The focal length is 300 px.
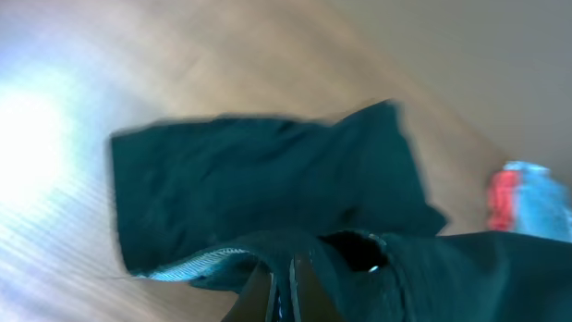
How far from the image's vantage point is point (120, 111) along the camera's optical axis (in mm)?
359

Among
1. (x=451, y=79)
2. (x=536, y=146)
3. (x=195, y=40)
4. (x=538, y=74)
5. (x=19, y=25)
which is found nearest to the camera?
(x=19, y=25)

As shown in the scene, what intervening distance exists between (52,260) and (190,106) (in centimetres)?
22.7

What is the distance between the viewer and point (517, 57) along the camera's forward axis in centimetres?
53.4

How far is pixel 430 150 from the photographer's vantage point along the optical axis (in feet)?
2.02

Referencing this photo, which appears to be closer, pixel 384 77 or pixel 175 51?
pixel 175 51

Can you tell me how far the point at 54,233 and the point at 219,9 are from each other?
1.255ft

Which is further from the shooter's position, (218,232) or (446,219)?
(446,219)

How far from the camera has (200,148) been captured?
0.38 m

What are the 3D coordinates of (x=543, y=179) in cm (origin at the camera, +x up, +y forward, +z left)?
(-4.6, 71.9, -62.7)

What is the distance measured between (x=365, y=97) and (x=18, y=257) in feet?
1.78

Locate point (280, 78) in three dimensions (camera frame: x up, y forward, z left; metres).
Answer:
(0.135, 0.490, 0.009)

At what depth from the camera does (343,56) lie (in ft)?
1.90

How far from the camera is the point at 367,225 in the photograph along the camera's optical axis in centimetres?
46.9

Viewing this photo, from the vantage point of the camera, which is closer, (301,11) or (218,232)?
(218,232)

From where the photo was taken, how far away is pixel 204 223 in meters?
0.36

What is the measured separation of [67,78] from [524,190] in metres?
0.89

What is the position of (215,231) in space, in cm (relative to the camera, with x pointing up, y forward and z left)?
(-8.5, 36.2, 8.5)

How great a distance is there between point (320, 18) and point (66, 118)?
465mm

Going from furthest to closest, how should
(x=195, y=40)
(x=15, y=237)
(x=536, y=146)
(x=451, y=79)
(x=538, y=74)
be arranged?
(x=536, y=146) → (x=451, y=79) → (x=538, y=74) → (x=195, y=40) → (x=15, y=237)

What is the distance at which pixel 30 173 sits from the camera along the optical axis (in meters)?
0.30

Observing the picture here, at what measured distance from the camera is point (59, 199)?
30.5cm

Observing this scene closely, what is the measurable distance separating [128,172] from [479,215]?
26.02 inches
